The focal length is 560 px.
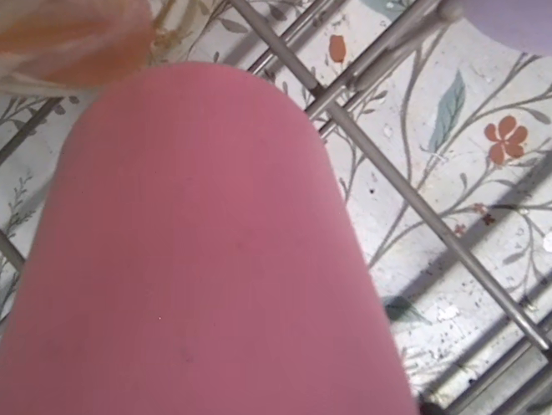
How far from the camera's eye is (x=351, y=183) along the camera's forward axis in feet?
0.72

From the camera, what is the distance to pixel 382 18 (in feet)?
0.69

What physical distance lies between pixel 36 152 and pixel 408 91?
0.476 ft

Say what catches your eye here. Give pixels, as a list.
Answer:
- cup (196, 292)

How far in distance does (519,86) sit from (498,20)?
0.07m

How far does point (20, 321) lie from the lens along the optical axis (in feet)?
0.26

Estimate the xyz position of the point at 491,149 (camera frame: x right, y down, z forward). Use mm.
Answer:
(77, -22, 219)

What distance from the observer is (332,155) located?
21.8cm

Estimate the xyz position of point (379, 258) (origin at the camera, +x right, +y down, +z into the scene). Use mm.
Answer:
(37, 16, 224)

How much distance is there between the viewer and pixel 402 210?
0.22 m

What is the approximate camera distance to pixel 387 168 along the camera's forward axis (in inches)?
8.07

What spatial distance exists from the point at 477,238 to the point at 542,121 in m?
0.05

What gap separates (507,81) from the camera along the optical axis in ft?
0.71

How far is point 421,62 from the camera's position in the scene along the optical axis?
213mm
